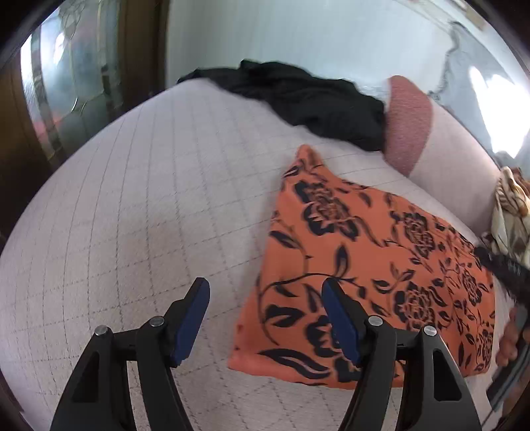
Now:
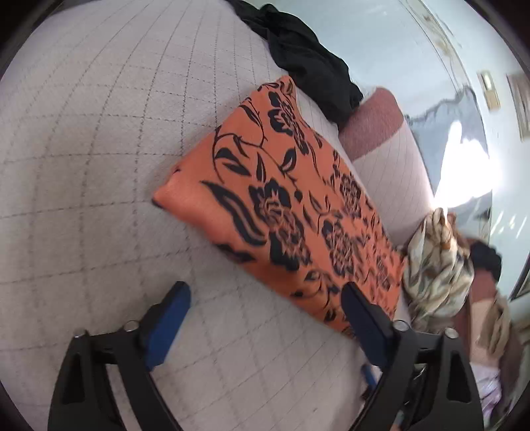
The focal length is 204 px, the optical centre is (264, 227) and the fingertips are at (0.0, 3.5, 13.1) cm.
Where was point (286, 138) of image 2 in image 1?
[329, 237]
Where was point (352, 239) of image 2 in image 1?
[429, 287]
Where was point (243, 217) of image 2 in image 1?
[304, 364]
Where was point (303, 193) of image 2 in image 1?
[366, 286]
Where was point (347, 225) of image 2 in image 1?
[421, 276]
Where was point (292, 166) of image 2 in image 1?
[346, 267]
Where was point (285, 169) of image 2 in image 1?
[339, 275]
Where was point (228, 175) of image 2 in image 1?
[281, 332]
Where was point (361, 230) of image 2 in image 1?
[439, 262]
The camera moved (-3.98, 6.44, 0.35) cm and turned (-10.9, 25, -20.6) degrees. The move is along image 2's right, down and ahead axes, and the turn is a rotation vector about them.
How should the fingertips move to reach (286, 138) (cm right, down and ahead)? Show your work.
Same point in image 1: (329, 237)
Lens distortion: too large to triangulate
Depth: about 18.0 cm
Right of the camera: about 2.1 cm
Down from the camera: about -8.5 cm
Offset = (right, down, depth) - fingertips = (2.1, -8.5, 18.0) - (0.0, 3.5, 13.1) = (2.1, -12.0, 4.9) cm
Would the fingertips close on that exact spot? no
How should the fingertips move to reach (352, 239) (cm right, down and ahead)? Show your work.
Same point in image 1: (429, 287)
Lens distortion: too large to triangulate
Depth: about 25.0 cm
Right of the camera: about 11.6 cm
Down from the camera: about 1.5 cm
Offset = (right, down, depth) - fingertips = (11.6, 1.5, 25.0) - (0.0, 3.5, 13.1) = (11.6, -2.0, 11.9) cm
Would the fingertips close on that exact spot? no
